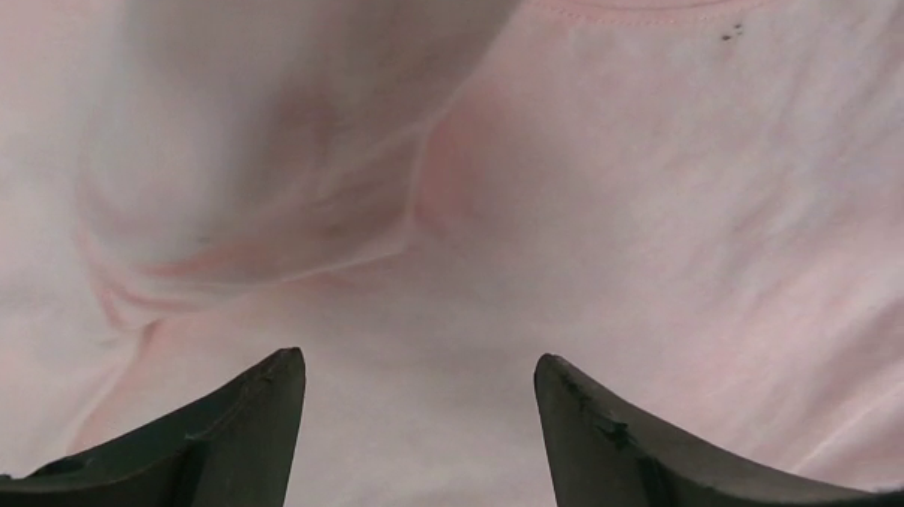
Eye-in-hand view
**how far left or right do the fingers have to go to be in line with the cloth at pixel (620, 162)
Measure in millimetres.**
54 millimetres to the right

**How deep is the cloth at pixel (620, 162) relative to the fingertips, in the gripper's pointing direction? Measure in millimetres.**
roughly 48 millimetres

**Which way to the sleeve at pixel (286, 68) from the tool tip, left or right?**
left

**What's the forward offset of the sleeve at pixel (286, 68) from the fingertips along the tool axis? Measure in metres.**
roughly 0.065 metres

